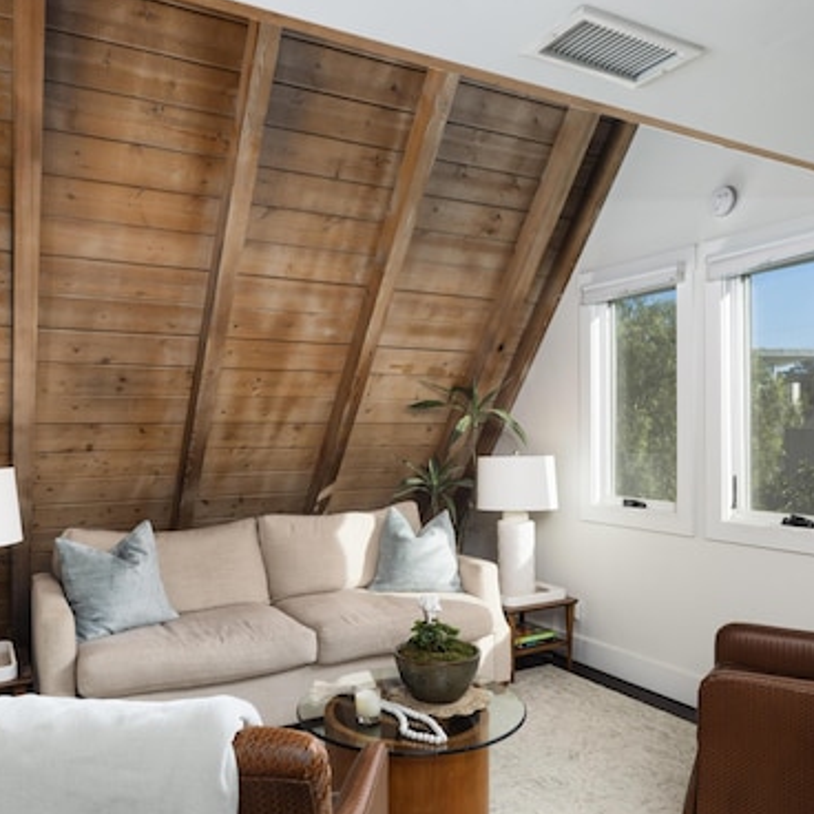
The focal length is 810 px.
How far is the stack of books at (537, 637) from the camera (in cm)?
416.4
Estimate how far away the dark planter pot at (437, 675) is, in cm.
258.6
